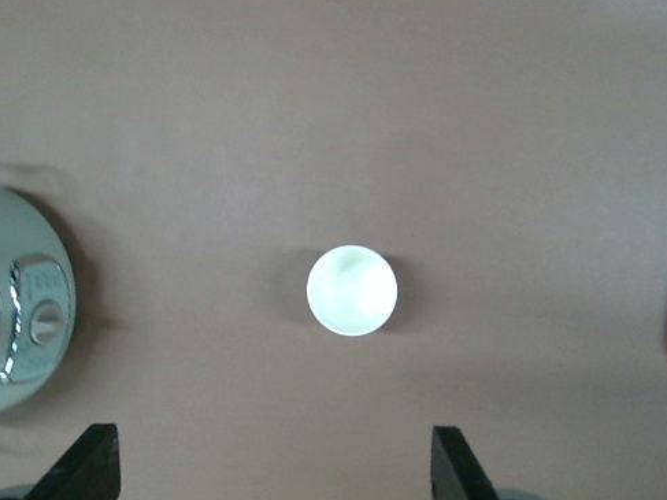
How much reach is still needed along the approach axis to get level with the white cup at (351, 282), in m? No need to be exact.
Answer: 0.31m
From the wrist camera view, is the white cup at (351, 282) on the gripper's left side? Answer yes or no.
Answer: No
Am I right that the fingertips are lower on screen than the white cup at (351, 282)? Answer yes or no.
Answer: Yes
